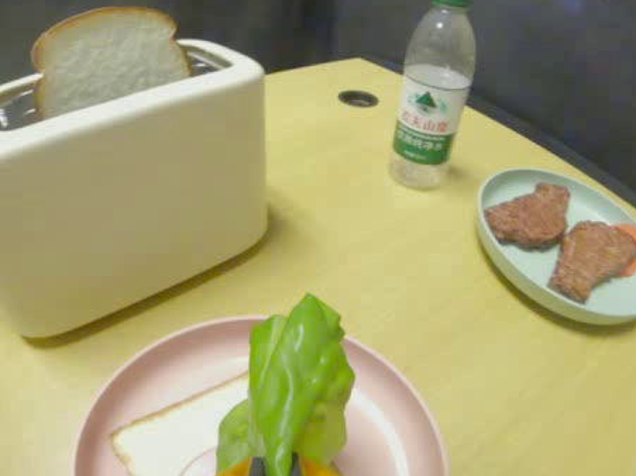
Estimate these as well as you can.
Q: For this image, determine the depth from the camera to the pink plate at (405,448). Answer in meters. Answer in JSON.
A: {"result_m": 0.243}
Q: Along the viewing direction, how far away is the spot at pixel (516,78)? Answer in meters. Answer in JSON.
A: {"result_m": 0.623}
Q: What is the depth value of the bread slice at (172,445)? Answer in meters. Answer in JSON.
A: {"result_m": 0.215}
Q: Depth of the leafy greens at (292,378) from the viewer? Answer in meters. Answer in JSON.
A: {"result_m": 0.144}
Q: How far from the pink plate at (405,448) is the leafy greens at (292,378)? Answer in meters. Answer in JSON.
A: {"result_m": 0.147}
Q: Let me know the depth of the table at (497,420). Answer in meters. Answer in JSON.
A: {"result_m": 0.278}
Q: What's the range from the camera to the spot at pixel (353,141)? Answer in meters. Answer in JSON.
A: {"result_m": 0.530}
